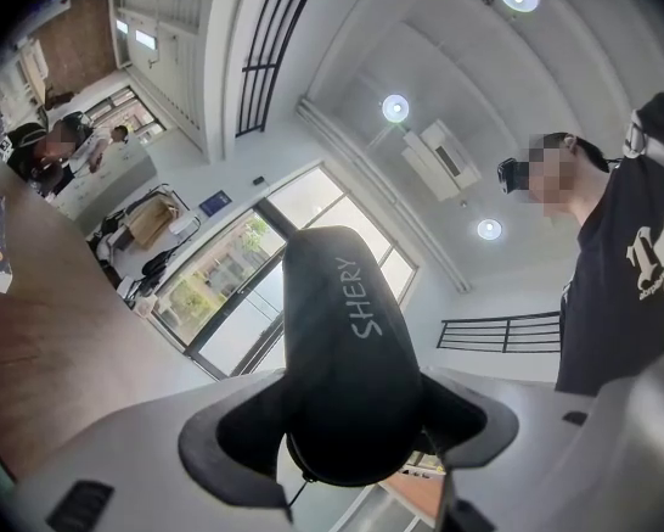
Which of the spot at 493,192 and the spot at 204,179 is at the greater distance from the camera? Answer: the spot at 493,192
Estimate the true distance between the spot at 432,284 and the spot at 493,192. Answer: approximately 261 centimeters
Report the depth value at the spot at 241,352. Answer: approximately 252 centimeters
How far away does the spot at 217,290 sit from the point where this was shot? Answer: approximately 267 centimeters
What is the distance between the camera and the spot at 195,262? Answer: approximately 262 centimeters
